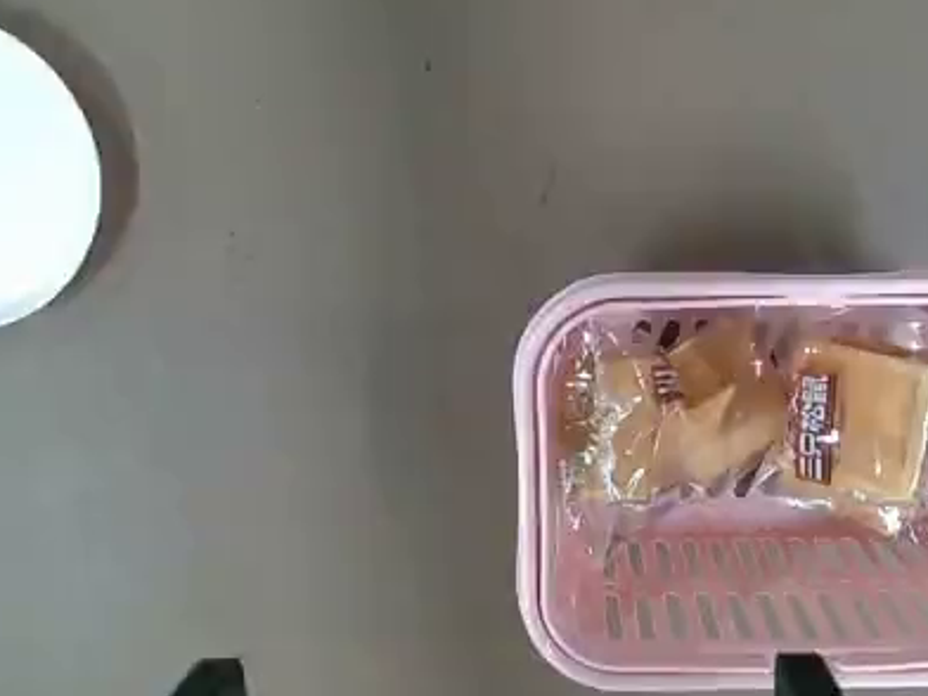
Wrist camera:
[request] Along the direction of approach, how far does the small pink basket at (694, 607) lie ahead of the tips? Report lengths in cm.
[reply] 32.8 centimeters
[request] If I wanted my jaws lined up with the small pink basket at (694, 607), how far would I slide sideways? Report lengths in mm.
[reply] 76 millimeters to the right
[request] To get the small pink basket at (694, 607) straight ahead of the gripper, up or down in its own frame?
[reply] down
